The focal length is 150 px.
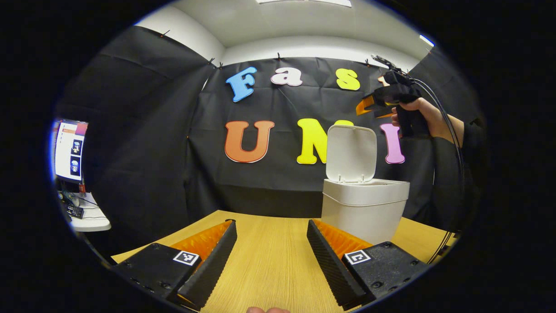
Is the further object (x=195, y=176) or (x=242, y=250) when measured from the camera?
(x=195, y=176)

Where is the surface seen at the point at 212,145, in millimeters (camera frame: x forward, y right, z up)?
(826, -397, 79)

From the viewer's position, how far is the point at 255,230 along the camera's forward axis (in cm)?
54.5

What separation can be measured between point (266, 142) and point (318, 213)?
0.558 metres

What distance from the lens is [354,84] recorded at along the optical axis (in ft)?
2.688

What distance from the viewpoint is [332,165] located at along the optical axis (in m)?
0.419

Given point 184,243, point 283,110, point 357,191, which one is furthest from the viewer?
point 283,110

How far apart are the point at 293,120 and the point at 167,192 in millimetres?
884

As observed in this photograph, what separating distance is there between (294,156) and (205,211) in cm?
67.5

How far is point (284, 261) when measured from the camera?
32.8 cm

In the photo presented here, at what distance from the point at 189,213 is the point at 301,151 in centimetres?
83.7

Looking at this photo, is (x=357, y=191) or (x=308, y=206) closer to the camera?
(x=357, y=191)

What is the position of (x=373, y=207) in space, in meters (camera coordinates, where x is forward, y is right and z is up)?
(0.235, 0.197, -0.116)

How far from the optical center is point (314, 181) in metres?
0.785

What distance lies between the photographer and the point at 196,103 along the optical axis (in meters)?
0.823

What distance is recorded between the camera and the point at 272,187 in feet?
2.579

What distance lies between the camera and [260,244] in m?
0.429

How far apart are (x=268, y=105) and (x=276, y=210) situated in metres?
0.716

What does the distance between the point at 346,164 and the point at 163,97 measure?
37.80 inches

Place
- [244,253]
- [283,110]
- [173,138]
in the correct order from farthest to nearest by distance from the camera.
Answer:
1. [283,110]
2. [173,138]
3. [244,253]

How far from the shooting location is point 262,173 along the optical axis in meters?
0.802

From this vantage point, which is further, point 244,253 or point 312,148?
point 312,148

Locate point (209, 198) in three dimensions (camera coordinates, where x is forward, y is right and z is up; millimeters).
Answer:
(796, -426, -295)
